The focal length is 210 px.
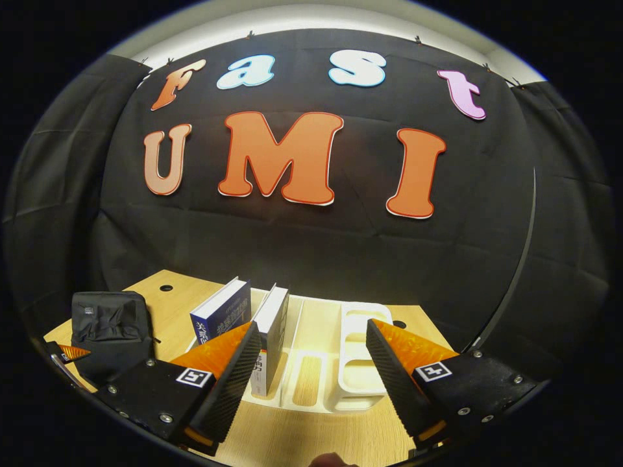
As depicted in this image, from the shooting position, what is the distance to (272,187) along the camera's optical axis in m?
0.560

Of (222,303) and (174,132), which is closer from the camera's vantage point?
(222,303)

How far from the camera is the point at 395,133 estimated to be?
46.8 cm

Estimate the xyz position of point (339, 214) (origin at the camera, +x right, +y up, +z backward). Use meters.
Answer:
(0.075, 0.059, -0.564)

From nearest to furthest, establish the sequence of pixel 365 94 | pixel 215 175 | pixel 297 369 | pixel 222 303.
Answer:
1. pixel 222 303
2. pixel 297 369
3. pixel 365 94
4. pixel 215 175

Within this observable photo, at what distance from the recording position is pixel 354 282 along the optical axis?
0.636m

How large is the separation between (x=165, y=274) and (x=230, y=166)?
58.2cm

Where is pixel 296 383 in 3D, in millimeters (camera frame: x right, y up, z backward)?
(-27, -334, -310)

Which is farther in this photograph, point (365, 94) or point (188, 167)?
point (188, 167)

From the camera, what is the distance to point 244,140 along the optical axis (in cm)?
52.8

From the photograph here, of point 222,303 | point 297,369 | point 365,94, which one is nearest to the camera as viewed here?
point 222,303

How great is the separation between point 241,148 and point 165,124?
1.308 feet

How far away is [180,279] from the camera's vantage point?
69.4cm

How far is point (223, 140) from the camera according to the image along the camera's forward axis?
0.539 metres

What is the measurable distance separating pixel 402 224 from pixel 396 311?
33.5cm

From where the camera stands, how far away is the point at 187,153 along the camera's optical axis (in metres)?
0.563

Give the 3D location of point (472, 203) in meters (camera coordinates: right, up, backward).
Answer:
(0.500, 0.108, -0.497)

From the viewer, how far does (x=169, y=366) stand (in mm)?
61

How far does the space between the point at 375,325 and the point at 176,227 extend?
759 millimetres

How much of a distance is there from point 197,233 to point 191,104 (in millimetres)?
550

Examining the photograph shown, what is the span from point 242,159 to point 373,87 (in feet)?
1.504

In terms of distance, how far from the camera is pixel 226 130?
529 millimetres
